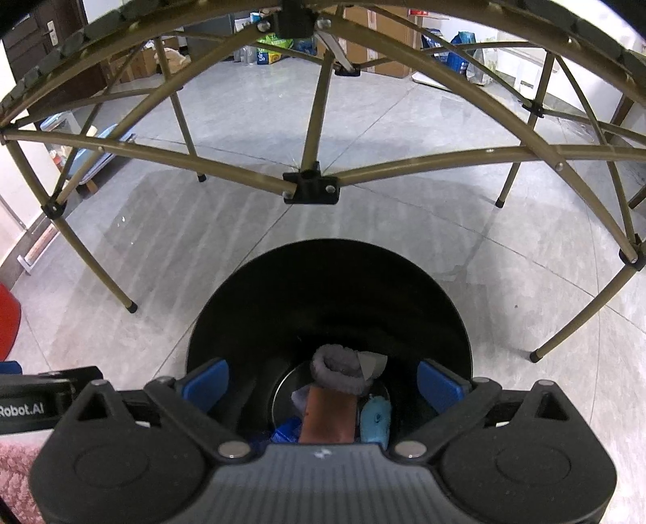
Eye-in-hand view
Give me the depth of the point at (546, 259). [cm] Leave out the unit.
58.0
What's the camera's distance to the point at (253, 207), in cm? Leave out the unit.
68.1
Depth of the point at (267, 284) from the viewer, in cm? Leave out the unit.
28.0
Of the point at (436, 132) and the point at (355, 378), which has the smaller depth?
point at (355, 378)
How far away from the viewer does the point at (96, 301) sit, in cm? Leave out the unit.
55.9
